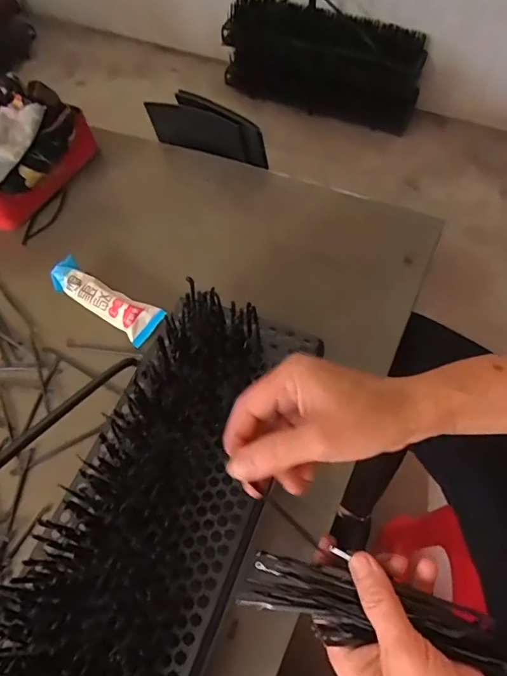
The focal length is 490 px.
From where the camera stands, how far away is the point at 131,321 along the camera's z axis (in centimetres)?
53.2

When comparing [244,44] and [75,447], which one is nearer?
[75,447]

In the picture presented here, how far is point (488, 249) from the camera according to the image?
1.25 m

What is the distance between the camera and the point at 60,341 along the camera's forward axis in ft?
1.81

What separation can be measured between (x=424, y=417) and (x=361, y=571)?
0.340ft

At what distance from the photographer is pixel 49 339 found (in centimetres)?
55.3

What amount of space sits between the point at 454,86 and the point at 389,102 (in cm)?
20.4

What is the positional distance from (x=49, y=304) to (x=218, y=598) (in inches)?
15.30

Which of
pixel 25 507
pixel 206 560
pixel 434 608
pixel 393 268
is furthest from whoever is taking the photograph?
pixel 393 268

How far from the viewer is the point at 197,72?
173.9 centimetres

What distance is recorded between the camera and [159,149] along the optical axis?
71.0cm

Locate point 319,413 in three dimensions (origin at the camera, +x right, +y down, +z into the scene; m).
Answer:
(0.039, 0.044, 0.286)

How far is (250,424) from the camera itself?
30.6 centimetres

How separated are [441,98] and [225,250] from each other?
134.1 cm

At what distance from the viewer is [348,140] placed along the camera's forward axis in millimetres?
1529

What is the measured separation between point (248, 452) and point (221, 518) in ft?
0.33

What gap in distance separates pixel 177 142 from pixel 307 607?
608 millimetres

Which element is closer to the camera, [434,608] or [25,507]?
[434,608]

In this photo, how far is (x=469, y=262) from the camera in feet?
4.09

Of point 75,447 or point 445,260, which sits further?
point 445,260

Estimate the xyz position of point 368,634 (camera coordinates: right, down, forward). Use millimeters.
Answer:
(70, 182, 299)

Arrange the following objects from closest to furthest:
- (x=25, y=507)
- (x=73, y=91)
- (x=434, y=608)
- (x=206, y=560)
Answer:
(x=434, y=608)
(x=206, y=560)
(x=25, y=507)
(x=73, y=91)

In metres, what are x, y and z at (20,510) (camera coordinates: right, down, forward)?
(-0.218, 0.162, 0.458)
